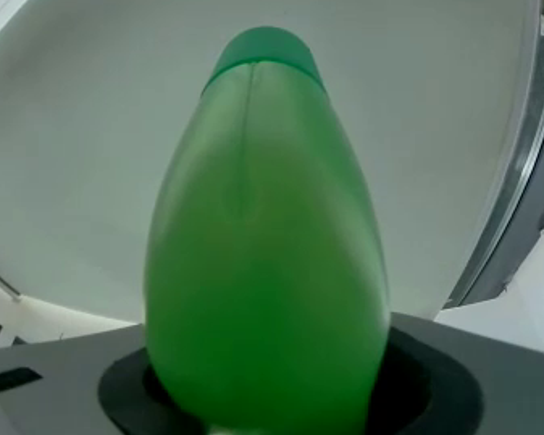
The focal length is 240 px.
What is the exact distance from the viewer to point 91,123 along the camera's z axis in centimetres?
25.5

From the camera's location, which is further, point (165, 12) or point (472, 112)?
point (472, 112)

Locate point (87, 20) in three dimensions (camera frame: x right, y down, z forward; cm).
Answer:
(-19.2, -19.1, 16.6)

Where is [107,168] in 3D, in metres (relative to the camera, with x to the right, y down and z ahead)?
(-0.234, -0.062, 0.306)

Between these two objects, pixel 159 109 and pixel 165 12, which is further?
pixel 159 109

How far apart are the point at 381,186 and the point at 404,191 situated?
35mm

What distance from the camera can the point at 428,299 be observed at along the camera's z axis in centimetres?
50.9

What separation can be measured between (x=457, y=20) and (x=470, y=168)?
189 mm

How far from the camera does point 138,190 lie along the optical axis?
1.081ft

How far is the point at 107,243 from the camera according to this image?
0.445m

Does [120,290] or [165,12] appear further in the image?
[120,290]

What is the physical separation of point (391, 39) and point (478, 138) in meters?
0.169

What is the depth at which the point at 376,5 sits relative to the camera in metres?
0.153

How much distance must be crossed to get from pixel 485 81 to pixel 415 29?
0.104m

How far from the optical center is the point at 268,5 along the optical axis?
6.36 inches

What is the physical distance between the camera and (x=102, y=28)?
0.174m

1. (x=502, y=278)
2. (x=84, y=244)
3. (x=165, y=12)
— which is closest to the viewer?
(x=165, y=12)

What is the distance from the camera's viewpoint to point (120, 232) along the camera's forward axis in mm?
409

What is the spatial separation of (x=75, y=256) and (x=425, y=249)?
0.755m

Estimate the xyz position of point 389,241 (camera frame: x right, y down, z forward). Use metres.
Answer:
(0.189, 0.043, 0.370)

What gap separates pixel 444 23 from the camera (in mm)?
152

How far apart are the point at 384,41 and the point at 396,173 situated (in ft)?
0.518

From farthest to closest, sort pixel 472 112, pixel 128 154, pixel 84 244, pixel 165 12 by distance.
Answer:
1. pixel 84 244
2. pixel 128 154
3. pixel 472 112
4. pixel 165 12
